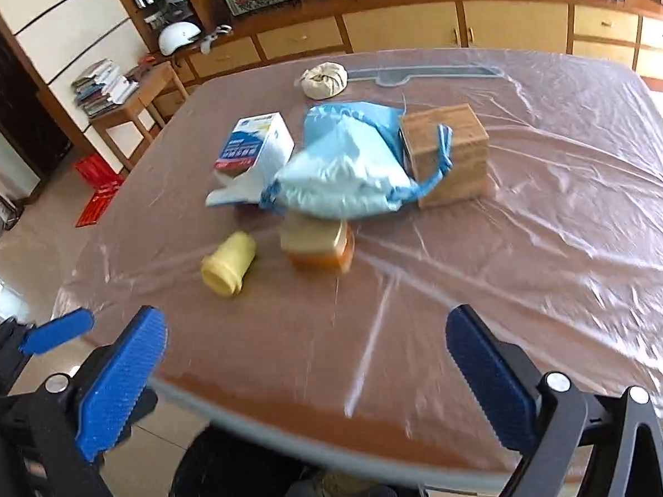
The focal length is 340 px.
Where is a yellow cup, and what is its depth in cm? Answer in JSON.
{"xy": [224, 270], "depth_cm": 24.8}
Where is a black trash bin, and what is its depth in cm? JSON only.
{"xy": [212, 484], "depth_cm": 26.8}
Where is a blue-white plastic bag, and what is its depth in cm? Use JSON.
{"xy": [348, 172], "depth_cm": 21.0}
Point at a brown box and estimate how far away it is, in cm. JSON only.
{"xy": [465, 182], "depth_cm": 23.8}
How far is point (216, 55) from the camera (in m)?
1.746
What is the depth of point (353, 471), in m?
0.149
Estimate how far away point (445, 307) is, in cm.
20.8
